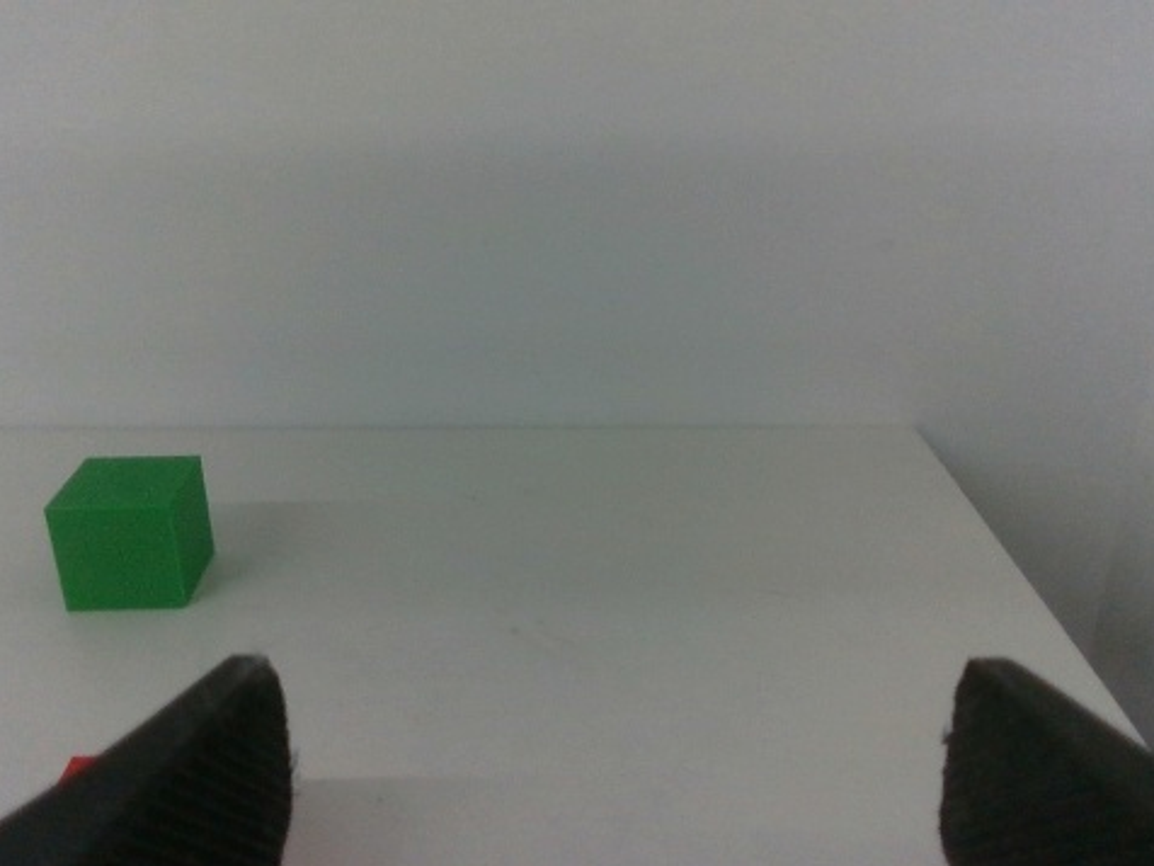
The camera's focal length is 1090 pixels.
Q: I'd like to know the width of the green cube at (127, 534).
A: 6.9 centimeters
